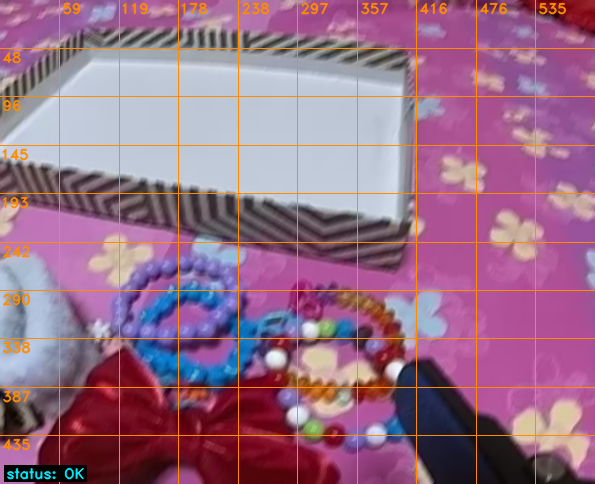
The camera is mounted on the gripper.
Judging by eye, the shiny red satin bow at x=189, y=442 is 168 millimeters from the camera.
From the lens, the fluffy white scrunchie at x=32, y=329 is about 169 millimeters away.
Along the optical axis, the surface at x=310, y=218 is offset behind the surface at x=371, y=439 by 58 millimeters.
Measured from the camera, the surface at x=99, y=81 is 423 millimeters away.
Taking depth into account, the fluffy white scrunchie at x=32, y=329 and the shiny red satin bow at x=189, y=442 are 76 millimeters apart.
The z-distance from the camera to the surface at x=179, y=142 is 350 millimeters.
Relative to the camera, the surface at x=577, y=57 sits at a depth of 523 millimeters.
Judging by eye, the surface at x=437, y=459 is 94 millimeters from the camera.
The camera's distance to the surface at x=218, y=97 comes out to 397 millimeters.
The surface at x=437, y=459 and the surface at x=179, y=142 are 307 millimeters apart.
